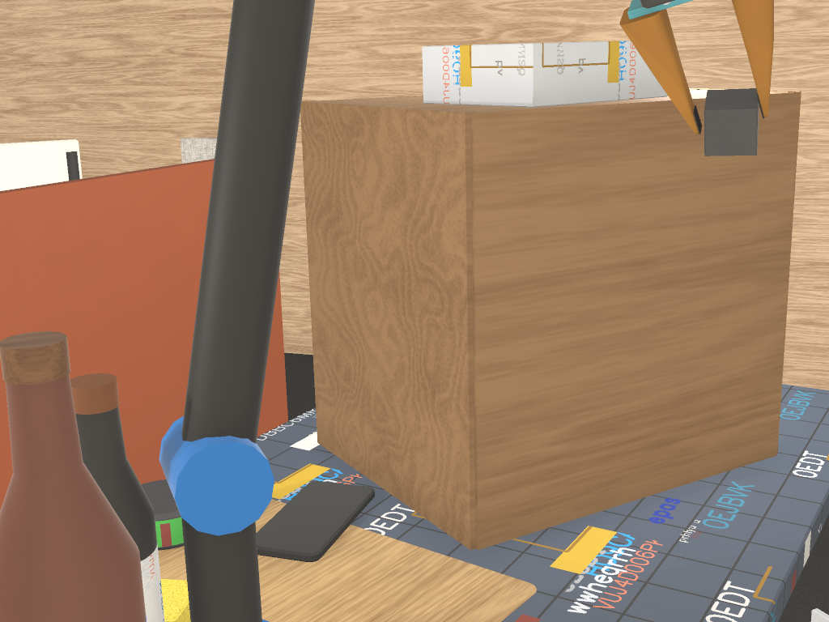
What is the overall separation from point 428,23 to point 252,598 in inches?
111.07

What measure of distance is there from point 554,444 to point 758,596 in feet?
0.69

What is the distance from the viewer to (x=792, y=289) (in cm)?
310.8

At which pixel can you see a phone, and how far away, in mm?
[312,521], 951 mm

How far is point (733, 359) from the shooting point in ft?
3.38

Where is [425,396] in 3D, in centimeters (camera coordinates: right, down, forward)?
(1.0, 7.7, 93.6)

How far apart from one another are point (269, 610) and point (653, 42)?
52.0 cm

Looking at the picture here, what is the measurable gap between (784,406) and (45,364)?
98.6cm

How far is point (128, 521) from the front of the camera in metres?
0.65

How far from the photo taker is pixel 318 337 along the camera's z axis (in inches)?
44.07

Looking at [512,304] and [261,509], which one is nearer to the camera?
[261,509]

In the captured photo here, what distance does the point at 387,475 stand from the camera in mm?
1026

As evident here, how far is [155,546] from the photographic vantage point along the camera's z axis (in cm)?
67.6

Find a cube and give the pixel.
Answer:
(731, 122)

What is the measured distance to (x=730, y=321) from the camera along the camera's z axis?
101.6 cm

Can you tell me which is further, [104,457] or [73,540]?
[104,457]

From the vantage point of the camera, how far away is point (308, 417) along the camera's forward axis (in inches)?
49.05

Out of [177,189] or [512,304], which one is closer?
[512,304]

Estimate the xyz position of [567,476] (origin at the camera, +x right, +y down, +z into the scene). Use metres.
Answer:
(0.140, 0.151, 0.945)
